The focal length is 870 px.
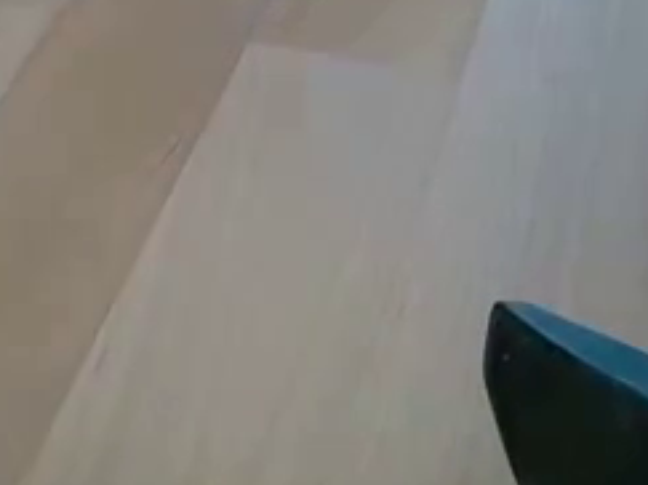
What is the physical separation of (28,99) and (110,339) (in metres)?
0.06

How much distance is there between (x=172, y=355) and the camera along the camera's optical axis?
0.15 m

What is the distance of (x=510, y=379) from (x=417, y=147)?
0.268ft

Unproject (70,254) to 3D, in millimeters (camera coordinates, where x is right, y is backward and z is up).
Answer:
(-50, -164, -3)

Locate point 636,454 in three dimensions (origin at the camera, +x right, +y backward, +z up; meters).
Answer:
(0.027, -0.087, -0.019)

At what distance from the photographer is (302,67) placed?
0.19 metres

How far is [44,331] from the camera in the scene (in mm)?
155

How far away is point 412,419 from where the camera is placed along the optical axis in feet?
0.50

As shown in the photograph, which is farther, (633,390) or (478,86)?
(478,86)

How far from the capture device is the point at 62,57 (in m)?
0.19

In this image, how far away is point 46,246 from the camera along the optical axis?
0.17m

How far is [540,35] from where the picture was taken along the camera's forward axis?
20.0 centimetres

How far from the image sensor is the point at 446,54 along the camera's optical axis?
0.20 meters

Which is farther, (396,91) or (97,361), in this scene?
(396,91)

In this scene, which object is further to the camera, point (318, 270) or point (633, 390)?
point (318, 270)

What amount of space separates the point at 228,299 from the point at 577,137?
7.8 cm

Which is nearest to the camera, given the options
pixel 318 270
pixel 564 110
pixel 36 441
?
pixel 36 441

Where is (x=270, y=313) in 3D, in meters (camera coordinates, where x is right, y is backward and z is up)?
(-0.010, -0.160, -0.013)

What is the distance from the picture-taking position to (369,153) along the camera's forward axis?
0.18 metres

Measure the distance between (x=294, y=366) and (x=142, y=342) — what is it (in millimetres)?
28

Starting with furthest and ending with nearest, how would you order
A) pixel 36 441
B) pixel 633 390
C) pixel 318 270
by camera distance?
1. pixel 318 270
2. pixel 36 441
3. pixel 633 390

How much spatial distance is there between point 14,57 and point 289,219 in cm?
7.9

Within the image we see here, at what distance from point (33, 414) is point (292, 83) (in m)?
0.09
